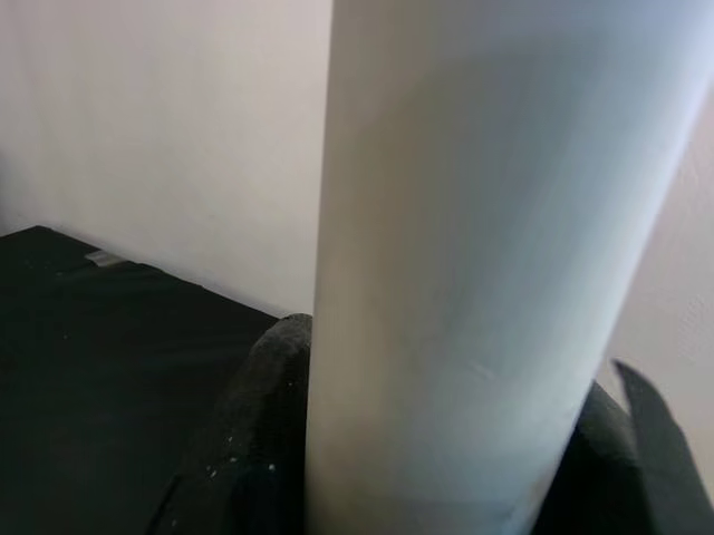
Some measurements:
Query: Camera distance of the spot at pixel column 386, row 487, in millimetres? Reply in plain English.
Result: The range from the camera to the spot at pixel column 386, row 487 is 57 mm.
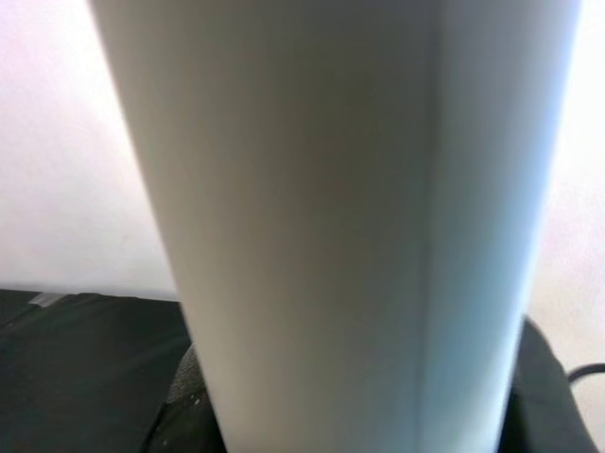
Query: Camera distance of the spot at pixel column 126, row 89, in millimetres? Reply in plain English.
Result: The range from the camera to the spot at pixel column 126, row 89 is 52 mm.
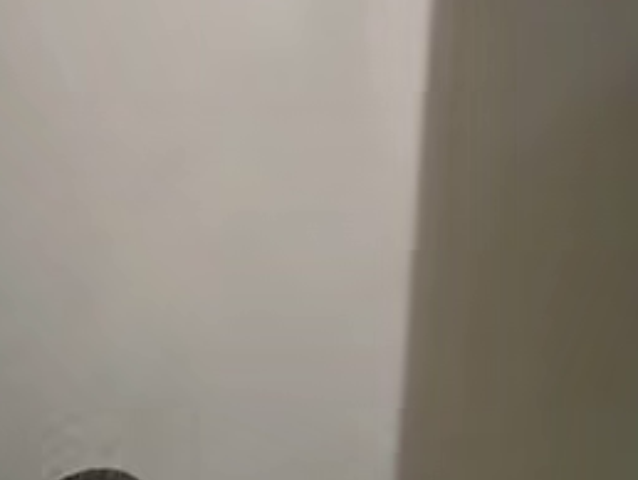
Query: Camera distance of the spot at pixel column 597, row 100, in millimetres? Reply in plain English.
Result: The range from the camera to the spot at pixel column 597, row 100 is 47 mm.
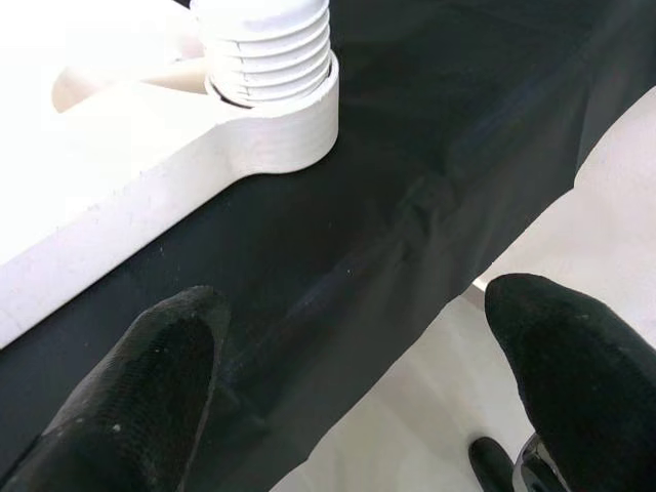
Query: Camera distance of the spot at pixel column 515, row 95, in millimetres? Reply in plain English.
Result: The range from the camera to the spot at pixel column 515, row 95 is 279 mm.
